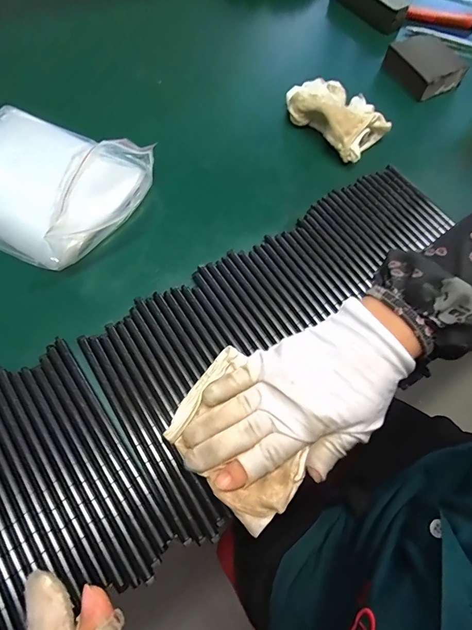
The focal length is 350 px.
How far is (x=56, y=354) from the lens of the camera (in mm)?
285

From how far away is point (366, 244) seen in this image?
340mm

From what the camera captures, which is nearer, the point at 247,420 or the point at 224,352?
the point at 247,420

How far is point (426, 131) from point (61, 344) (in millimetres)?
460

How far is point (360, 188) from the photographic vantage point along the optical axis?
36.8cm

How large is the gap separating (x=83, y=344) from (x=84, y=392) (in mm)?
41

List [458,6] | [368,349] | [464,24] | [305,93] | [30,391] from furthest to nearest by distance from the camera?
[458,6]
[464,24]
[305,93]
[30,391]
[368,349]

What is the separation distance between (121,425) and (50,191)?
0.235m

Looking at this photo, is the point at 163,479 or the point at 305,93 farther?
the point at 305,93

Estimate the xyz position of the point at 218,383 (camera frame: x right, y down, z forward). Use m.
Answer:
(-0.013, 0.052, 0.265)

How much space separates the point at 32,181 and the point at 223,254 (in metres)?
0.199

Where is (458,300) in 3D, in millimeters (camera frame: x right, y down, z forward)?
(138, -9, 220)

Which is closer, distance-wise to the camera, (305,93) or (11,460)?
(11,460)

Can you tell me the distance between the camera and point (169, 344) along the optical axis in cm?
29.1

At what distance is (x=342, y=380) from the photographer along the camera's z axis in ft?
0.760

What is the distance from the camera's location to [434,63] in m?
0.428

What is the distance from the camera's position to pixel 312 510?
41.2 cm

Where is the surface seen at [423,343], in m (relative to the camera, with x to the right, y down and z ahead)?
(0.122, 0.018, 0.230)

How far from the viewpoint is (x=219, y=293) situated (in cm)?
31.2

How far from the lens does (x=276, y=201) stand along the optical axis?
36.5 centimetres

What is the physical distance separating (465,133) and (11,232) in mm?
513

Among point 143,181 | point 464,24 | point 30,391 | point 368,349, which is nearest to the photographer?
point 368,349

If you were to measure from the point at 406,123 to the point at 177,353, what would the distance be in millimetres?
381
